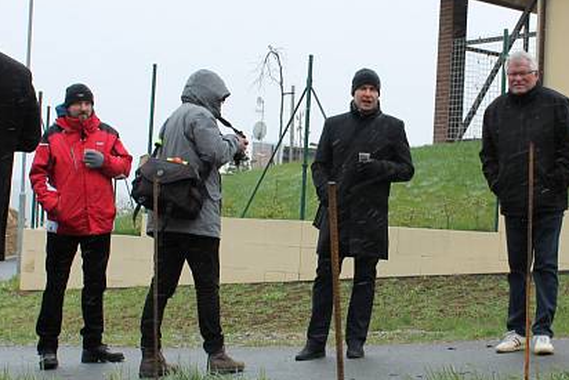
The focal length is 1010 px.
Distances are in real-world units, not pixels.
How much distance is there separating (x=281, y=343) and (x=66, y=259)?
2.34m

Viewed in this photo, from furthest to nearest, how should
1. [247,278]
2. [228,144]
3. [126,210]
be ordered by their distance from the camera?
1. [126,210]
2. [247,278]
3. [228,144]

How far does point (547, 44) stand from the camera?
1710 centimetres

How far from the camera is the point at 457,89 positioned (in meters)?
18.6

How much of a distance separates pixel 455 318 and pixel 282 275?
14.0ft

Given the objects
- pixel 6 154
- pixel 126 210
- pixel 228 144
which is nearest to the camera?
pixel 6 154

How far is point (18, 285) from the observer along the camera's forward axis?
1553 centimetres

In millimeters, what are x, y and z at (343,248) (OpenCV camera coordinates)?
(390, 386, 6679)

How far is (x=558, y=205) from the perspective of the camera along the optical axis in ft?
20.8

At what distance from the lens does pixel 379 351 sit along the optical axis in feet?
23.5

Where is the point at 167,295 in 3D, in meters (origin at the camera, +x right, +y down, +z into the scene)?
(-0.71, 0.65, 6.31)

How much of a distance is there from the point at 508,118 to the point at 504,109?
0.24 ft

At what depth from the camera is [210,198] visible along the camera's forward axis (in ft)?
19.7

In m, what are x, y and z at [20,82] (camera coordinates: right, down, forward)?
(-1.28, -0.53, 5.08)

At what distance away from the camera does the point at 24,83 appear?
511cm

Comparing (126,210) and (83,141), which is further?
(126,210)

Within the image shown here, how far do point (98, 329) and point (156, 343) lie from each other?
3492 millimetres

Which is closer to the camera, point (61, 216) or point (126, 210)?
point (61, 216)

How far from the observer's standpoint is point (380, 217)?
262 inches

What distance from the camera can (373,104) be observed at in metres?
6.77

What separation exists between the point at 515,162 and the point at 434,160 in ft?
30.4

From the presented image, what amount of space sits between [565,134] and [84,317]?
11.3 feet

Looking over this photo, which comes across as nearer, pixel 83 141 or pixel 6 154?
pixel 6 154
